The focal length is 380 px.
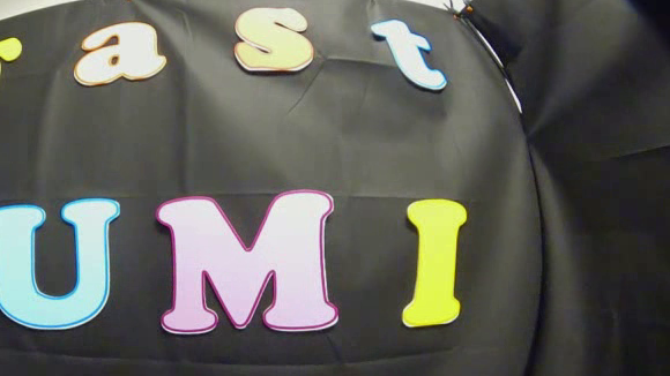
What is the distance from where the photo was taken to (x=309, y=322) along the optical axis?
72.1 cm

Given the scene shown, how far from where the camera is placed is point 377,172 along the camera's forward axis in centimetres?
85.1

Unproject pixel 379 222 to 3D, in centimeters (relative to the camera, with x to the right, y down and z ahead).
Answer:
(9.8, 7.9, 81.7)

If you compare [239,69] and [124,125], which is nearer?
[124,125]

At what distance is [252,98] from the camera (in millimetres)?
824

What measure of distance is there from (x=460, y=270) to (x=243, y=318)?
20.58 inches

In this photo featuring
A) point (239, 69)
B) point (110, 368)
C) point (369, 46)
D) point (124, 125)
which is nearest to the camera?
point (110, 368)

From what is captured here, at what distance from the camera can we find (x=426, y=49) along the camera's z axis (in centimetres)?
101.8

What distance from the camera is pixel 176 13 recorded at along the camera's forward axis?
85.2 cm

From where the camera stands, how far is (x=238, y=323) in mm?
686

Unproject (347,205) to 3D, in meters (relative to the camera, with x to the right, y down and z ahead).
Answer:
(0.026, 0.042, 0.806)

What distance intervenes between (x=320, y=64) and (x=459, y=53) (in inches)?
19.00

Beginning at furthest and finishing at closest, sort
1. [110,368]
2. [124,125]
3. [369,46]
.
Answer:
[369,46]
[124,125]
[110,368]

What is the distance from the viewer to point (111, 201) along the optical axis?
68.0cm

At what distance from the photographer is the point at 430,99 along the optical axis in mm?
962

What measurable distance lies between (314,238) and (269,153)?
0.222 meters

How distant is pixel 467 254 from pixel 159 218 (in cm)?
71.0

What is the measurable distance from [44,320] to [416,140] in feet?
3.171

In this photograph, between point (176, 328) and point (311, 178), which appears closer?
point (176, 328)

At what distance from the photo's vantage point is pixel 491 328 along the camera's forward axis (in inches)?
33.89

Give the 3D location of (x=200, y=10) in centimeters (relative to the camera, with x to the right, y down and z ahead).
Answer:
(-29.0, -55.7, 86.7)

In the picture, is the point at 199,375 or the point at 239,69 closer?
the point at 199,375

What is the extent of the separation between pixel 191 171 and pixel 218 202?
0.097 metres
